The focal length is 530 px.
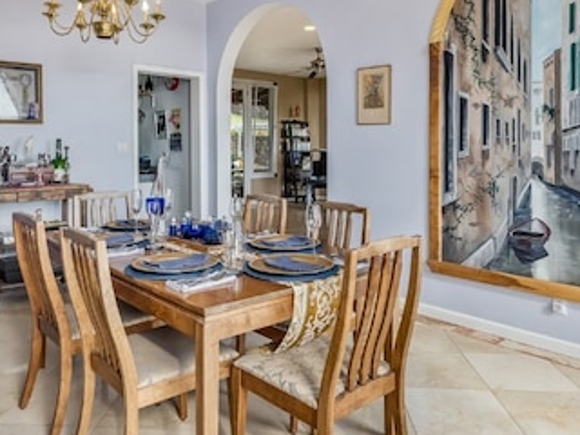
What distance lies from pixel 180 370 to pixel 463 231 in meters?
2.24

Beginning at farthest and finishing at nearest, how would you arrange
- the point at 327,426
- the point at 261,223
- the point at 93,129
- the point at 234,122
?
the point at 234,122 > the point at 93,129 > the point at 261,223 > the point at 327,426

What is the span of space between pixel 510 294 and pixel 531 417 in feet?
3.33

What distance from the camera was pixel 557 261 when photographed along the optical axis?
304cm

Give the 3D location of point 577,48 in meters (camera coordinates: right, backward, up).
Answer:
(1.56, -2.82, 0.93)

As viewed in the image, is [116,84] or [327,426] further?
[116,84]

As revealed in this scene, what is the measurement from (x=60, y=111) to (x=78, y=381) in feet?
8.61

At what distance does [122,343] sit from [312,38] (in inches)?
245

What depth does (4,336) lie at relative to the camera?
334 cm

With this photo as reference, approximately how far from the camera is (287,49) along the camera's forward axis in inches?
307

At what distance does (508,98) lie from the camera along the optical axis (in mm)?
3166

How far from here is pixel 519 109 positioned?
312cm

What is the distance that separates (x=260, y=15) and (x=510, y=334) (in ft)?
11.4

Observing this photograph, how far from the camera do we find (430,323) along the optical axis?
359 centimetres

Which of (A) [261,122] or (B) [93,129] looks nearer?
(B) [93,129]

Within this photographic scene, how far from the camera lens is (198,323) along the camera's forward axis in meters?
1.58

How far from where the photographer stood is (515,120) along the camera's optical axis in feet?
10.3

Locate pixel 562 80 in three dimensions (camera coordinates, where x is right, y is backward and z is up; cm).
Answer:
(152, -290, 77)

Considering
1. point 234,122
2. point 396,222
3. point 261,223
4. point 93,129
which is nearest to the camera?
point 261,223

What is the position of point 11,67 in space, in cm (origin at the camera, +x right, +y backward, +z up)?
(-225, -416, 122)

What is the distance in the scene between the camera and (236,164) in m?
9.29

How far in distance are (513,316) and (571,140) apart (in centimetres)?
110

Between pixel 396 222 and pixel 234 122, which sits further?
pixel 234 122
